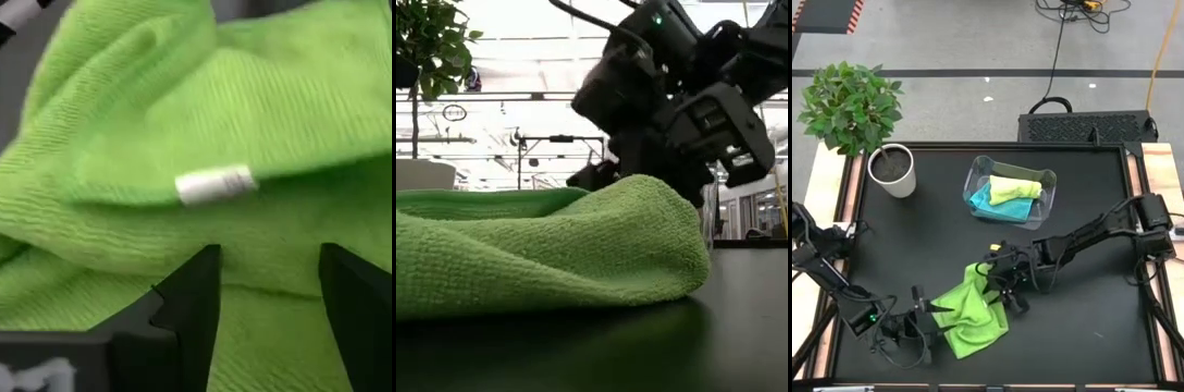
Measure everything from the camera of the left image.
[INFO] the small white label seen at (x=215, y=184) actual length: 2.1 centimetres.
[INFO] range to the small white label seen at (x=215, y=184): 9.5 centimetres.
